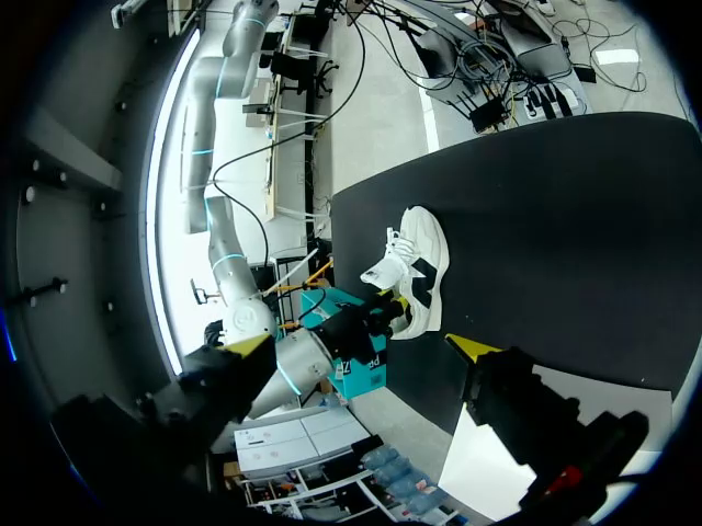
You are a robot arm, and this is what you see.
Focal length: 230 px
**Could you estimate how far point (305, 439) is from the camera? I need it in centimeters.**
Point (305, 439) sits about 233.2 cm away.

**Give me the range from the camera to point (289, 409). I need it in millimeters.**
Somewhere near 2880 mm.

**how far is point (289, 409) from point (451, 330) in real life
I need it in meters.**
Roughly 3.478 m.

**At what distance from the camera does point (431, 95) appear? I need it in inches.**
36.0 in or so.

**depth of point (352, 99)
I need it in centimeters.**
Depth: 216.3 cm.

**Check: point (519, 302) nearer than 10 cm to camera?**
Nope

